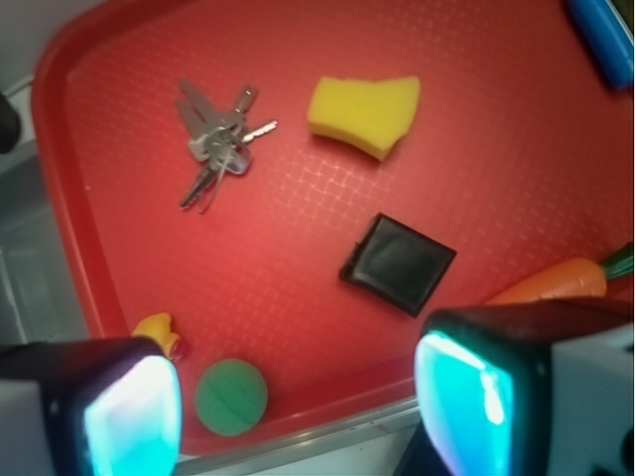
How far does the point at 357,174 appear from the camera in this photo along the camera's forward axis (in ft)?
0.647

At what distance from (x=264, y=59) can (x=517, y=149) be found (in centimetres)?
16.6

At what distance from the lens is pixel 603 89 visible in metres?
0.188

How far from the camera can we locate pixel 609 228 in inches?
7.23

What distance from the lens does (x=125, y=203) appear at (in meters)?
0.210

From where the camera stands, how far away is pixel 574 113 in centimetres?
18.8

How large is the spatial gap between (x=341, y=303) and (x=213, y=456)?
122 mm

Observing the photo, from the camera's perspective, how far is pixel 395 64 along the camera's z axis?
19.8 centimetres

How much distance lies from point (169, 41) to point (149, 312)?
181 mm

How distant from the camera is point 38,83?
20.7 centimetres

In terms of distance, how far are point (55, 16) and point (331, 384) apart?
0.305 m

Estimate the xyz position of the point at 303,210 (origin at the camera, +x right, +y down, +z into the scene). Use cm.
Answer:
(0.1, -2.0, 19.9)

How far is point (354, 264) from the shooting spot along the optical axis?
0.173m

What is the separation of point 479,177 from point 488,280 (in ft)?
0.202

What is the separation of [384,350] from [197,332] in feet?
0.374

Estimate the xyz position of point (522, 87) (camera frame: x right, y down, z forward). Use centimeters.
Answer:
(13.7, -9.6, 19.2)

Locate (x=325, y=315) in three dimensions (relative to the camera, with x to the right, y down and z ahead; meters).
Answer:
(0.015, 0.043, 0.195)

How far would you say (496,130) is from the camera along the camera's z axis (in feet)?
0.630
